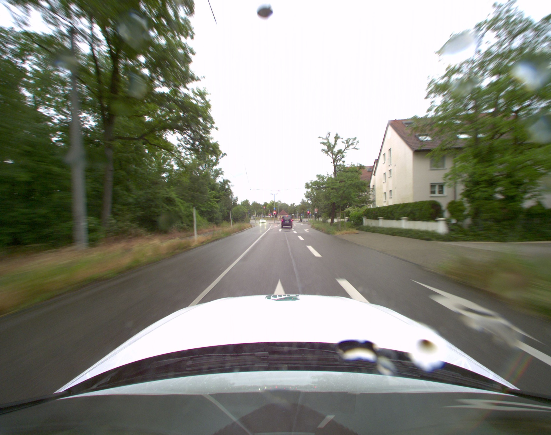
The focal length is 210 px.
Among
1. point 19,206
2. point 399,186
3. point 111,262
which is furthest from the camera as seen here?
point 399,186

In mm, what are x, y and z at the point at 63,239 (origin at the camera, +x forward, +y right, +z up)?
(11245, -11753, -1273)

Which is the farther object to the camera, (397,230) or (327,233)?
(327,233)

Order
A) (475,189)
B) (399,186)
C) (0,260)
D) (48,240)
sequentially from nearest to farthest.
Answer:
(0,260) → (48,240) → (475,189) → (399,186)

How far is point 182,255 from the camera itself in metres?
9.01

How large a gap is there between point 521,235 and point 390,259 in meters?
10.9

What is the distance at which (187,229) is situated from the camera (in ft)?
73.9

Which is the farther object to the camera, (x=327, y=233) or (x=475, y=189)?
(x=327, y=233)

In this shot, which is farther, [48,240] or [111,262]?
[48,240]

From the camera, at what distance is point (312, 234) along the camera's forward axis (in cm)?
1810

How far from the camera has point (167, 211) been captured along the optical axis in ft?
66.9

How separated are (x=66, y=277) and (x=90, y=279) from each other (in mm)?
568

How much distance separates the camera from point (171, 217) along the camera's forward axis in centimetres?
2157

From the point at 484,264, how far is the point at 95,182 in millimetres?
20678

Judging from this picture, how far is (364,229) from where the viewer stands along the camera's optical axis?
21.3 metres

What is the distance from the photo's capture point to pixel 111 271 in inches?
234

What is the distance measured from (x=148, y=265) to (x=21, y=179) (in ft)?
25.5

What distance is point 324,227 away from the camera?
22.2 metres

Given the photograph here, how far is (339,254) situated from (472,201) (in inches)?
484

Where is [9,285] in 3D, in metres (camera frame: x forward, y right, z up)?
(4.41, -5.78, -1.47)

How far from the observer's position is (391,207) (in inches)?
722

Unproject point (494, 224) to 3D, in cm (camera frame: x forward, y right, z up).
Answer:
(1202, 1252, -48)

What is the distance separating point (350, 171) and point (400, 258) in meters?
18.6
